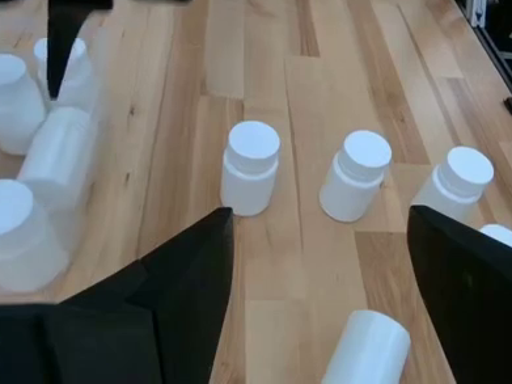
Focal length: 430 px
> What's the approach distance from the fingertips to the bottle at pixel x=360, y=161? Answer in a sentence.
The along-axis distance from the fingertips to the bottle at pixel x=360, y=161 works out to 17.9 cm.
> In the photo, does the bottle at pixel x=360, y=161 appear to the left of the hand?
Nope.
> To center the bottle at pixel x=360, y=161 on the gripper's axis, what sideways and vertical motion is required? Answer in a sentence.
To line the gripper up with the bottle at pixel x=360, y=161 in its own frame, it should move 4.0 cm right and 5.2 cm down.
